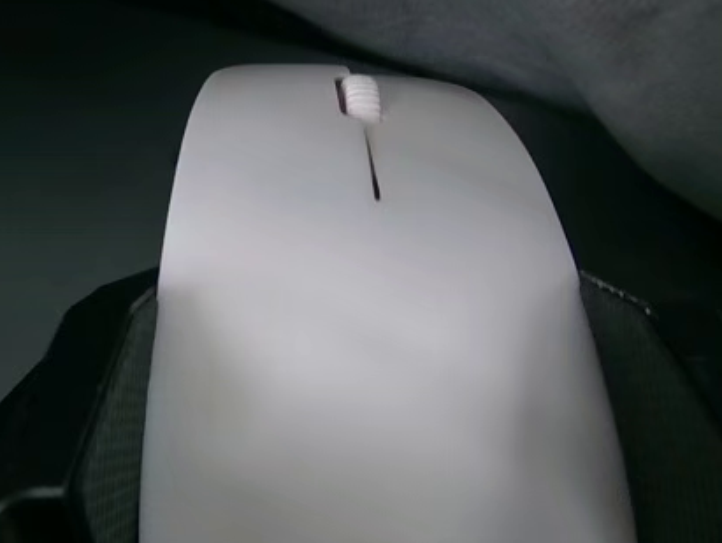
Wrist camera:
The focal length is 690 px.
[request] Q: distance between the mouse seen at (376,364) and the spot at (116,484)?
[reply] roughly 0.029 m
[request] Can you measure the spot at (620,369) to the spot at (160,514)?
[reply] roughly 0.051 m
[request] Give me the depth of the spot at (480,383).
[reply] roughly 0.078 m
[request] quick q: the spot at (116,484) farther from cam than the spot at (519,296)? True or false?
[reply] false
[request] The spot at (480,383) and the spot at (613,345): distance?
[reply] roughly 0.016 m
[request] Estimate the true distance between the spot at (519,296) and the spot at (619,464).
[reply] roughly 0.022 m
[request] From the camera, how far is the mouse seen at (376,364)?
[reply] roughly 0.077 m
